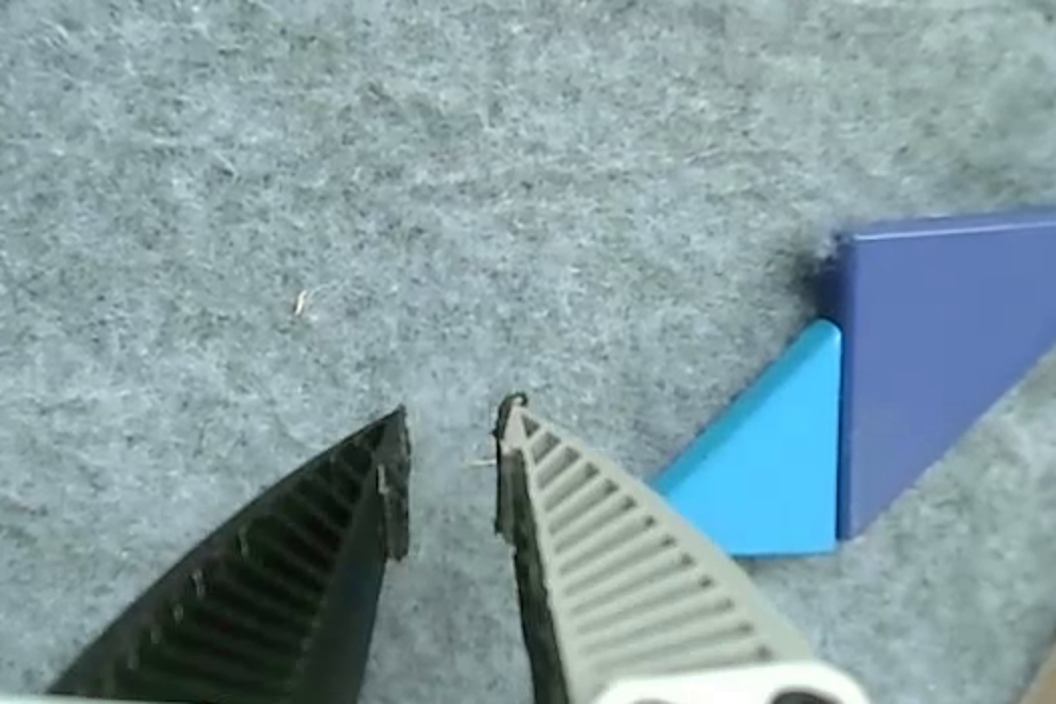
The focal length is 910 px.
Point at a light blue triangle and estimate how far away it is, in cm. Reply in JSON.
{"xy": [759, 467], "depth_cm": 13.2}
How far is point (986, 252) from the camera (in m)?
0.12
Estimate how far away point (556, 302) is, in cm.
13.7
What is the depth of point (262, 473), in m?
0.14
